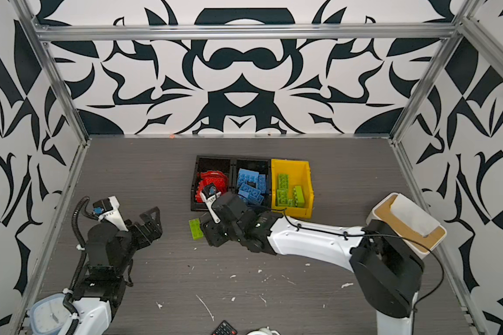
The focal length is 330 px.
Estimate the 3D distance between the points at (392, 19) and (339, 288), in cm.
77.6
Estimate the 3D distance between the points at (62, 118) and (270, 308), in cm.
92.4
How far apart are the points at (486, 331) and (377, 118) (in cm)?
72.5
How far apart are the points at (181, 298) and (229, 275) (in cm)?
14.2
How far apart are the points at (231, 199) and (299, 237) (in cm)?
16.9
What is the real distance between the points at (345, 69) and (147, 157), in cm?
75.4
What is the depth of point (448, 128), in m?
1.007
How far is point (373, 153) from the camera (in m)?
1.243
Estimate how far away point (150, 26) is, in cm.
95.8
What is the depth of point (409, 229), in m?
0.944
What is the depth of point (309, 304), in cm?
86.0
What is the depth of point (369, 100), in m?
1.182
